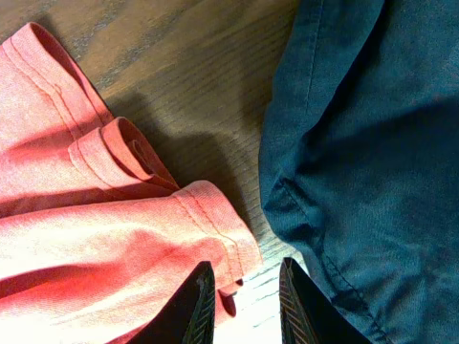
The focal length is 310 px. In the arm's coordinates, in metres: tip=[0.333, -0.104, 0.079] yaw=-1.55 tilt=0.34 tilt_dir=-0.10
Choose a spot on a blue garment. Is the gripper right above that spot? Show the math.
Blue garment: pixel (407, 144)
Spot straight below the gripper: (239, 223)
Offset right in the image: about 0.065 m
Offset up in the image: about 0.043 m
Image right, in the arm's axes = (cos(yaw), sin(yaw)) = (cos(-1.55), sin(-1.55)) = (0.021, -1.000)
Image up, in the arm's axes = (-sin(yaw), cos(yaw)) = (1.000, 0.021)
Move = offset right * image right + offset up * image up = 0.065 * (0.021, -1.000) + 0.043 * (1.000, 0.021) = (0.044, -0.064) m
Target = tip + move = (0.333, -0.104) + (0.044, -0.064) = (0.377, -0.168) m
Distance to move = sqrt(0.044^2 + (-0.064)^2) = 0.078 m
Lined up (within 0.02 m)? 0.078 >= 0.02, so no
